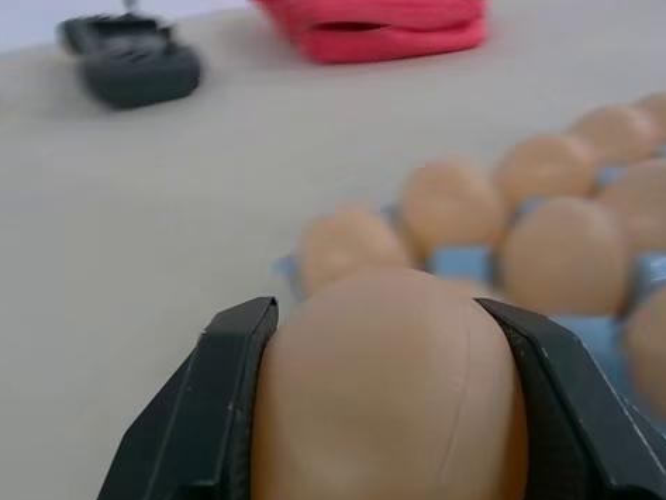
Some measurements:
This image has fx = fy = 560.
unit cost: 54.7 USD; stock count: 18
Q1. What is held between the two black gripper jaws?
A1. A brown egg

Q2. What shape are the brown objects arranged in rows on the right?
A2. Rounded, egg-shaped

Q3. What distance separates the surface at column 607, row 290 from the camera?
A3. about 153 mm

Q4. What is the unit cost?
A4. 54.7 USD

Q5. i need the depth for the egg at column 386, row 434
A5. about 65 mm

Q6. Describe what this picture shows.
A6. A black gripper holds a brown egg near a blue tray filled with more brown eggs on a pale surface, with a red item and a dark object blurred in the background.

